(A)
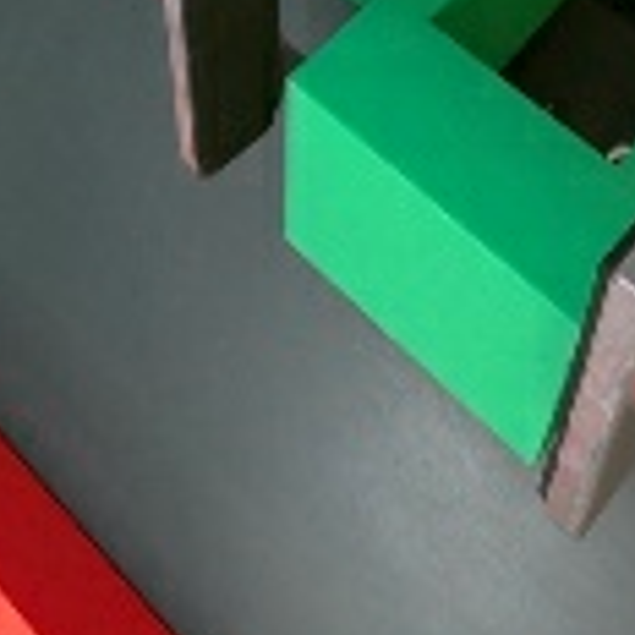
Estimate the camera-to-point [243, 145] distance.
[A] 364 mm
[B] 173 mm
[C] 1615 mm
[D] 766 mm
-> [B]
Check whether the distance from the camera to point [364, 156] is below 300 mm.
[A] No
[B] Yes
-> [B]
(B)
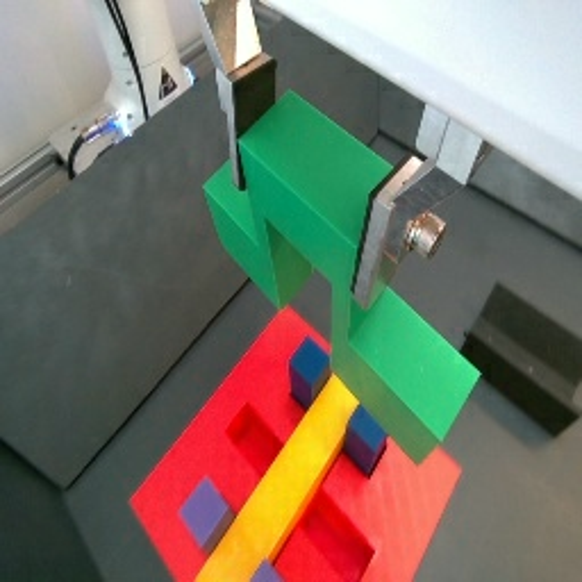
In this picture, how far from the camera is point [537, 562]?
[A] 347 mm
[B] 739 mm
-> [A]
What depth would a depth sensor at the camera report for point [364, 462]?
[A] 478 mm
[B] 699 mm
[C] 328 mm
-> [C]
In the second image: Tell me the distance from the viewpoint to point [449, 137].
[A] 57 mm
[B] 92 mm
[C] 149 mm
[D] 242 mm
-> [B]
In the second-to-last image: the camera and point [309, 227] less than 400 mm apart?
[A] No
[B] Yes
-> [B]
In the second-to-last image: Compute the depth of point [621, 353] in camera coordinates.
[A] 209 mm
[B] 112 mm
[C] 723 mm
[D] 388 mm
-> [B]
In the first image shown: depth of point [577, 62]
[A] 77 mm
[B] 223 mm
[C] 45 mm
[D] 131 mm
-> [B]
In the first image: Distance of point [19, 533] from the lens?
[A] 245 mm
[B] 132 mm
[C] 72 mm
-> [A]
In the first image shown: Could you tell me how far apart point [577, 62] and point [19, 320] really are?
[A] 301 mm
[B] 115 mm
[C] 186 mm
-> [C]
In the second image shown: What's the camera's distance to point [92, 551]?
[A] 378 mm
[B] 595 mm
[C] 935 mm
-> [A]
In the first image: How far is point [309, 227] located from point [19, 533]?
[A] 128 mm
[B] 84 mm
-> [A]
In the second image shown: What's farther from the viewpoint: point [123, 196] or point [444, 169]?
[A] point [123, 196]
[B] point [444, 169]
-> [A]
